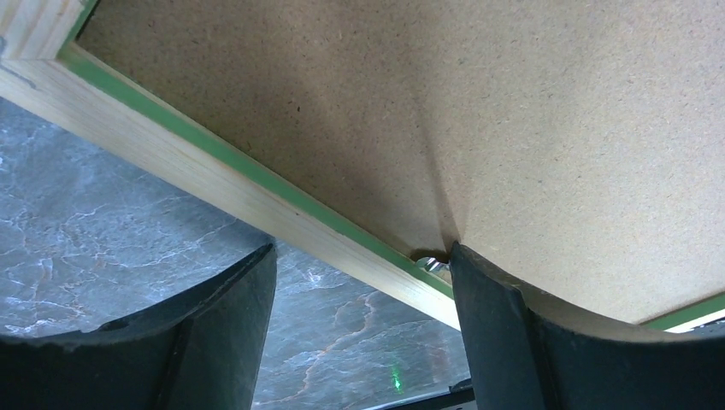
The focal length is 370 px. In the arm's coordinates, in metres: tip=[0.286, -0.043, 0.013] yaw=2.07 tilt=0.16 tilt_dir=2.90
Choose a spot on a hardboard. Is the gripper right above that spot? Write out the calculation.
Hardboard: pixel (504, 124)
Going straight down, the gripper lands at: (362, 247)
Gap right in the picture ≈ 0.048 m
Gap up in the picture ≈ 0.052 m
Picture right, in the arm's axes = (cos(yaw), sin(yaw)) = (cos(2.07), sin(2.07)) = (-0.479, 0.878)
Picture up, in the arm's axes = (-sin(yaw), cos(yaw)) = (-0.878, -0.479)
Move = gap right · picture right + gap up · picture up = 0.048 · (-0.479, 0.878) + 0.052 · (-0.878, -0.479) = (-0.069, 0.017) m
New position = tip + move = (0.286, -0.043) + (-0.069, 0.017) = (0.217, -0.026) m
Length of the move = √((-0.069)² + 0.017²) = 0.071 m
Lined up (within 0.02 m)? 0.071 ≥ 0.02, so no
